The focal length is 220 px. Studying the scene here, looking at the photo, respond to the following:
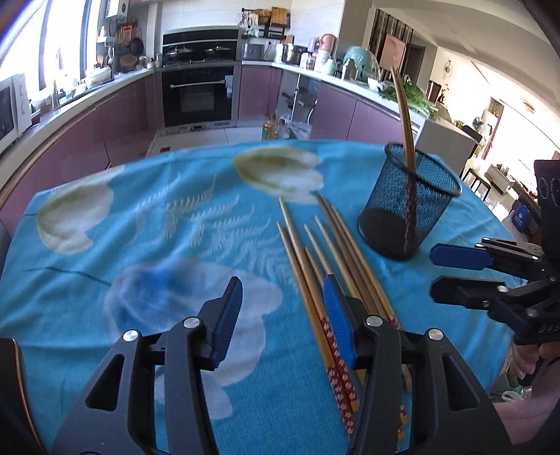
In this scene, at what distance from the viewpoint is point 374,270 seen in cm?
19.0

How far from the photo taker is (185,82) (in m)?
1.609

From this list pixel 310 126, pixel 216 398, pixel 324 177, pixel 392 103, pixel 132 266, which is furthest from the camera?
pixel 310 126

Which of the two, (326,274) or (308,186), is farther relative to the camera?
(308,186)

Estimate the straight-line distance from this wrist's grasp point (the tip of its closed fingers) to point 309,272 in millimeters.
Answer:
53

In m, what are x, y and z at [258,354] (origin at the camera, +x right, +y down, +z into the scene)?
(-0.016, 0.086, 0.127)

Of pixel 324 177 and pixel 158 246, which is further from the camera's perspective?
pixel 324 177

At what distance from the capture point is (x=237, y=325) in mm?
140

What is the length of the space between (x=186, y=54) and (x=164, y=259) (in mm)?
2389

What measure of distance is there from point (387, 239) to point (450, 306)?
4.21 inches

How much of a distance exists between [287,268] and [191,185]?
5.69 inches

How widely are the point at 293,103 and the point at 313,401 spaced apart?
1.878 metres

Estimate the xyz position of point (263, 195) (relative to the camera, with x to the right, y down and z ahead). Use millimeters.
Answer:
(-22, -36, 246)

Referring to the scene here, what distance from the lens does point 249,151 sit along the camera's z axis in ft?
0.940

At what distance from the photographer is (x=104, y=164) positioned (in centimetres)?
70.6

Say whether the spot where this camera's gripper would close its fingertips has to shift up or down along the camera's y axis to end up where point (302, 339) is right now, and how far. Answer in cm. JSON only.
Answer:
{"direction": "down", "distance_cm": 4.6}

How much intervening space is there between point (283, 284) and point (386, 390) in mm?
131

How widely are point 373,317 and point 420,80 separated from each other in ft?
15.584

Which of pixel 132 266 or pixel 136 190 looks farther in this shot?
pixel 136 190

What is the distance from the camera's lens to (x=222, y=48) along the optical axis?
160.5 centimetres

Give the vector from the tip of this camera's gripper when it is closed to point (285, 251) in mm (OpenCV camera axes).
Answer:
(3, -12, 63)

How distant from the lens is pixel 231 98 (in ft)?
6.313

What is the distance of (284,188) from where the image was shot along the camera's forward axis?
26.1 cm

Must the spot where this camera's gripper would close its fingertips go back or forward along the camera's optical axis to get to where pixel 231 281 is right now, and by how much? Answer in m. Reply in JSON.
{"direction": "back", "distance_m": 0.021}

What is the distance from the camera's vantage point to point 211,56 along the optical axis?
160.7 cm

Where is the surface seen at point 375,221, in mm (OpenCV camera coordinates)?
(93, -5, 202)

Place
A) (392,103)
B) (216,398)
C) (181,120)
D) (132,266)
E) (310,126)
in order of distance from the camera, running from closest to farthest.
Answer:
(216,398) < (132,266) < (392,103) < (310,126) < (181,120)
